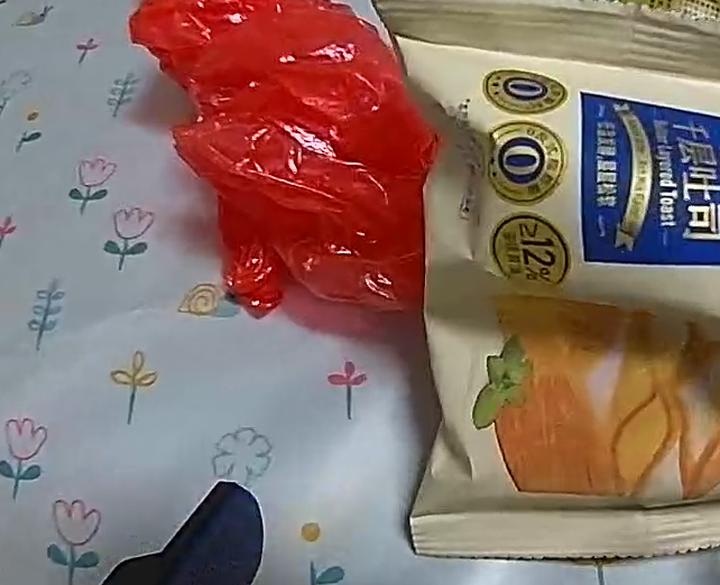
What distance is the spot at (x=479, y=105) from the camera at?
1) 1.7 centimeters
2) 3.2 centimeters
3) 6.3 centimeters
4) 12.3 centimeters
4) 12.3 centimeters
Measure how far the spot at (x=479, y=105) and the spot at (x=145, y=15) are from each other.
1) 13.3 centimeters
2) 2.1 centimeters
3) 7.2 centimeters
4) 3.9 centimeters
1) 13.3 centimeters
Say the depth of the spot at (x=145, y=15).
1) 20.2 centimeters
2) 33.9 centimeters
1) 20.2 centimeters
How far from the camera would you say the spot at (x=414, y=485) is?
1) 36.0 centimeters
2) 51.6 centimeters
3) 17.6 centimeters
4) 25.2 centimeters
3) 17.6 centimeters
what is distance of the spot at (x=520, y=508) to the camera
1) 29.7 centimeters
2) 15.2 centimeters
2) 15.2 centimeters
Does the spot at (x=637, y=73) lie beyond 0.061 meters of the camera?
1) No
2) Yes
2) Yes
